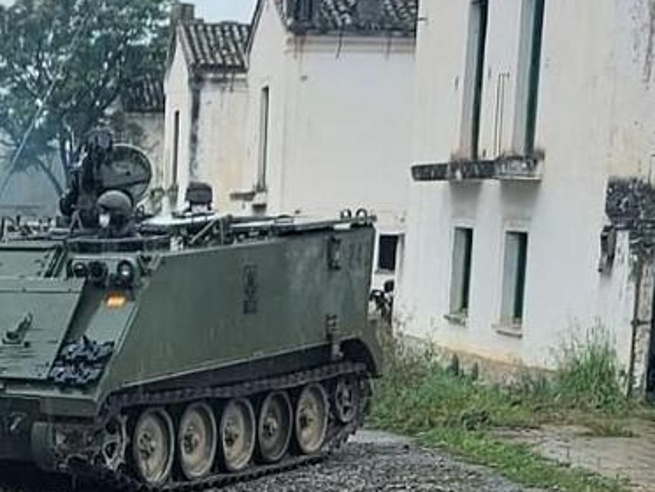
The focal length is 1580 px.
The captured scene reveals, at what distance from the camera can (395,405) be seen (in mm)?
16835

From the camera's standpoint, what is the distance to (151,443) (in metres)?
11.7

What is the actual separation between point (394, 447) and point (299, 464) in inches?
63.6

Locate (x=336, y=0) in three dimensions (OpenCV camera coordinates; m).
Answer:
(0.12, -4.55, 30.21)

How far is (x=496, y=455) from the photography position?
13.4 metres

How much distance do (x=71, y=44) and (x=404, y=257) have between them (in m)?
24.6

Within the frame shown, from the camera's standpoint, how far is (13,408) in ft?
36.0

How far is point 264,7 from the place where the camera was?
31826 mm

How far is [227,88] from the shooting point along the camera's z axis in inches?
1401

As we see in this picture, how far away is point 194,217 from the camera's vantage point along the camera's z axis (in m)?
14.3

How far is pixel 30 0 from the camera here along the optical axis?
4649 cm

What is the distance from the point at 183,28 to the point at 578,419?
22415 millimetres

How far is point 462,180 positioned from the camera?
20.3 m

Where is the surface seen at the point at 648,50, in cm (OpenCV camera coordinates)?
(325, -198, 1686)

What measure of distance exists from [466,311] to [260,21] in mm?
12947

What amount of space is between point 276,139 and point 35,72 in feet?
61.5

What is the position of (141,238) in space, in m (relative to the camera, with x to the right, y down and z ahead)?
(-1.44, -0.06, 12.20)

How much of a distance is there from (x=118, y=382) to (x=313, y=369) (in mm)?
3076
